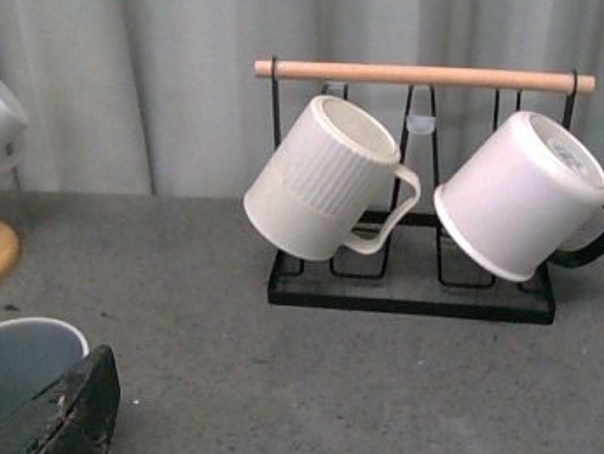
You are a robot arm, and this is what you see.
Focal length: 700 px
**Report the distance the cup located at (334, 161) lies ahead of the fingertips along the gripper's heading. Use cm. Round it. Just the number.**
35

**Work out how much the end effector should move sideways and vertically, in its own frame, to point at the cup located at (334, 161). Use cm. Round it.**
left by 1; down by 14

